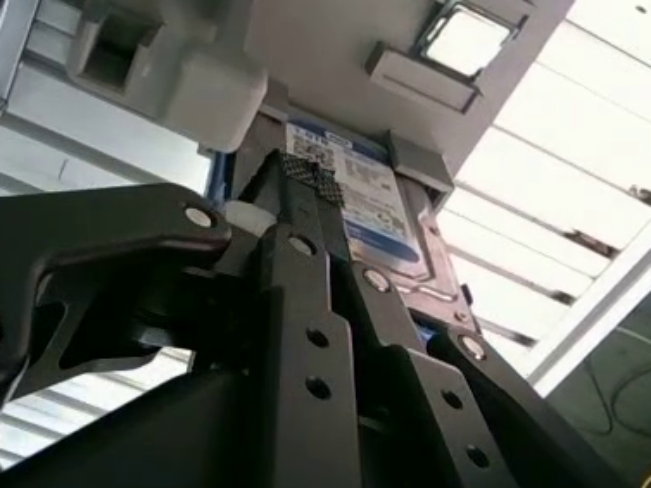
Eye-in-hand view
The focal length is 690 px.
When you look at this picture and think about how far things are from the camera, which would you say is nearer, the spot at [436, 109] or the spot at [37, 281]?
The spot at [37, 281]
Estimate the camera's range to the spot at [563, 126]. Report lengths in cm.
38.9 centimetres
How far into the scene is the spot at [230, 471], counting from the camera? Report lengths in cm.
7.5 centimetres
